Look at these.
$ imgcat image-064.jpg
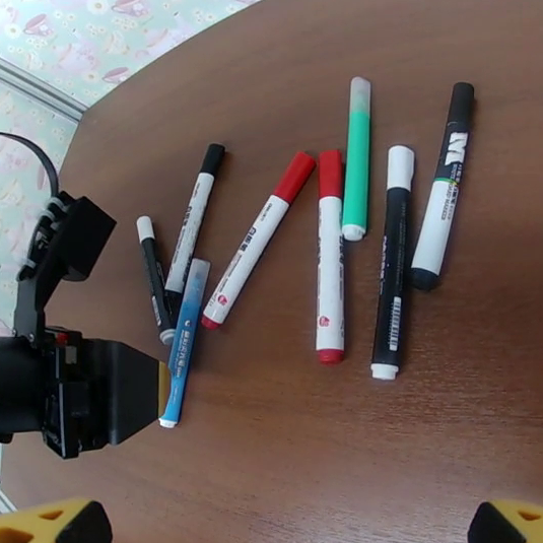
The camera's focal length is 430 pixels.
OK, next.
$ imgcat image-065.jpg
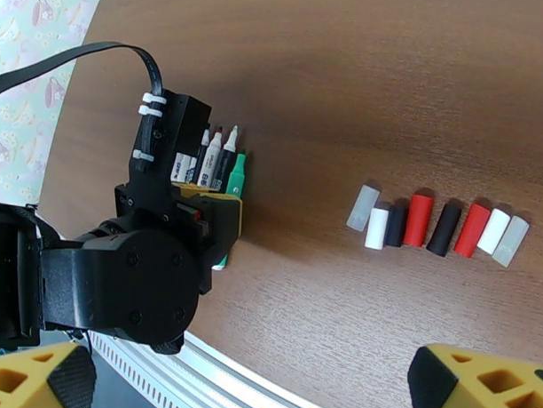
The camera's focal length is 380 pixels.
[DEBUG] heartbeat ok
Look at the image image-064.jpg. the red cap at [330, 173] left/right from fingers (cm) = right 2
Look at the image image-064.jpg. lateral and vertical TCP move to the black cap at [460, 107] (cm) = right 10, up 9
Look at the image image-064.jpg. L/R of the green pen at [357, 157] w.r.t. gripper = right
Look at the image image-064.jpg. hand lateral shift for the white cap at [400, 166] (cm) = right 6
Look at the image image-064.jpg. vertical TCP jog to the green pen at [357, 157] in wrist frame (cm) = up 5
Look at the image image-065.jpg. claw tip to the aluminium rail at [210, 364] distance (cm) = 31
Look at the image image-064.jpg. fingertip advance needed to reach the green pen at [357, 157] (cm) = 23
